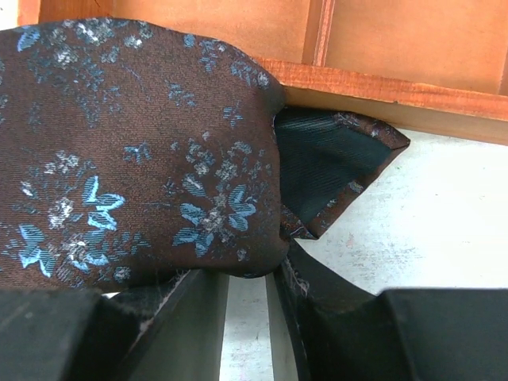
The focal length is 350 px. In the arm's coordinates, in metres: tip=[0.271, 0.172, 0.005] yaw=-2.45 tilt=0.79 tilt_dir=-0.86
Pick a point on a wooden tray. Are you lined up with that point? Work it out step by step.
Wooden tray: at (470, 69)
Where the gripper would land if lowered straight down: (246, 232)
Error right in the image ≈ 0.092 m
Error up in the image ≈ 0.068 m
Image right, in the arm's axes = (cos(yaw), sin(yaw)) = (cos(-2.45), sin(-2.45)) = (-0.770, -0.638)
Image up, in the arm's axes = (-sin(yaw), cos(yaw)) = (0.638, -0.770)
Move = error right × image right + error up × image up = 0.092 × (-0.770, -0.638) + 0.068 × (0.638, -0.770) = (-0.027, -0.111) m
Goal = tip + move = (0.271, 0.172) + (-0.027, -0.111) = (0.244, 0.061) m
Length of the move = √((-0.027)² + (-0.111)²) = 0.114 m
Lined up (within 0.02 m)? 0.114 ≥ 0.02, so no
